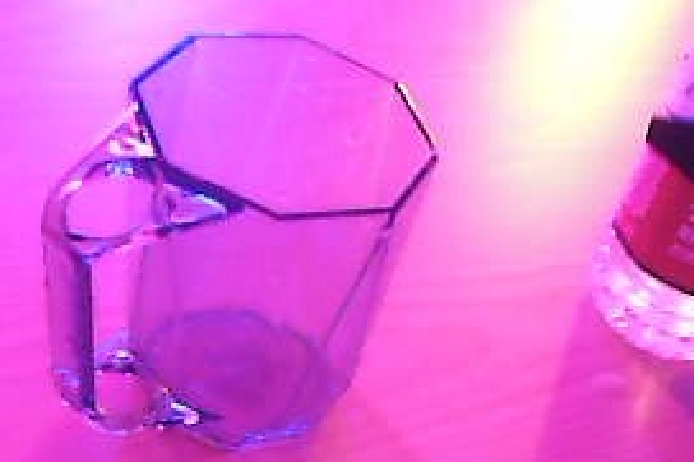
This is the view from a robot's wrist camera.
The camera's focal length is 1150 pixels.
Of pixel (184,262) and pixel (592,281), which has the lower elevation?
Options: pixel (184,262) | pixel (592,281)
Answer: pixel (592,281)
